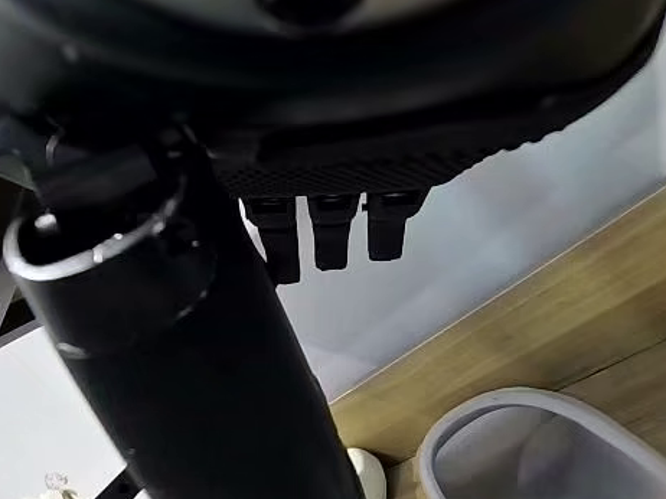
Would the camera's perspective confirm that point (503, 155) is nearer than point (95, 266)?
No

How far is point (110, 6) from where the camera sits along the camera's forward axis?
4.6 centimetres

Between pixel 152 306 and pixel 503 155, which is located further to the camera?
pixel 503 155

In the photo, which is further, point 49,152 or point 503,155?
point 503,155

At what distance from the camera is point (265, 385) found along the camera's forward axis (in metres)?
0.065

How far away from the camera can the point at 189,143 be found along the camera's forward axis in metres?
0.057

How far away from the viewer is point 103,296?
0.053 meters

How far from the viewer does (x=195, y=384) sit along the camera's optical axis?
60 millimetres

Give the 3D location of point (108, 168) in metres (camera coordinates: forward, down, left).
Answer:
(0.054, -0.010, 0.029)

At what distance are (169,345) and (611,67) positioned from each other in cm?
6.8

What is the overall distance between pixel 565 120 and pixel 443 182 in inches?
0.74

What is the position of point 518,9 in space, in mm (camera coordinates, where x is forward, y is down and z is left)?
(52, -25, -19)

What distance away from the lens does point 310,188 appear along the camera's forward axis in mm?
74

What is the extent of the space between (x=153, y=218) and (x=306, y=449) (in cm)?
4.5

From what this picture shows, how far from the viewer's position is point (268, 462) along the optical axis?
0.219 ft

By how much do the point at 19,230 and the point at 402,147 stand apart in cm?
5.3

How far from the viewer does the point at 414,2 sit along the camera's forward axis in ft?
0.165

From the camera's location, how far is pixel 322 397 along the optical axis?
0.078 meters

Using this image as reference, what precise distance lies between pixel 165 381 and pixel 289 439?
2.3 cm

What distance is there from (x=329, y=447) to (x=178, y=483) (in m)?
0.027

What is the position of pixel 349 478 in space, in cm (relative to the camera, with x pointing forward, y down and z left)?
(7.9, 4.3, -0.3)
